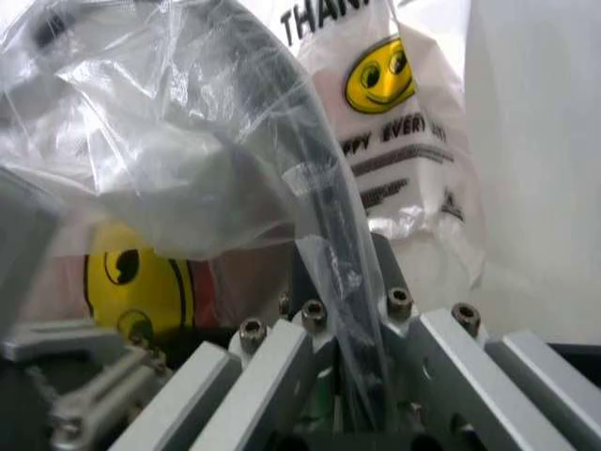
which of point x=439, y=286 and point x=447, y=163 does the camera see from farther away point x=439, y=286
which of point x=492, y=97 and point x=97, y=24 does the camera see from farther away point x=492, y=97
which of point x=81, y=77 and point x=550, y=130 does the camera see from farther away point x=550, y=130
Judging from the image, how far is point x=363, y=123 from point x=550, y=130? approximately 20.6 centimeters
